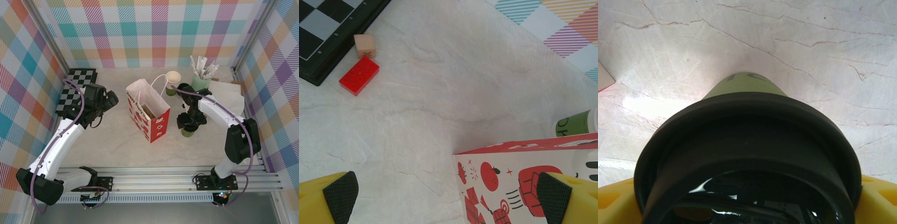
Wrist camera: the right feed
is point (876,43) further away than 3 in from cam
yes
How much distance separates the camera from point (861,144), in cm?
Its depth is about 19.4 cm.
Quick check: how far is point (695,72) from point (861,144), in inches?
That's roughly 7.3 in.
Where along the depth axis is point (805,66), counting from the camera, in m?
That's 0.158 m.
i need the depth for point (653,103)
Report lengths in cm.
Estimated at 17.3 cm.
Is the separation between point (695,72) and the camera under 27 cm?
yes
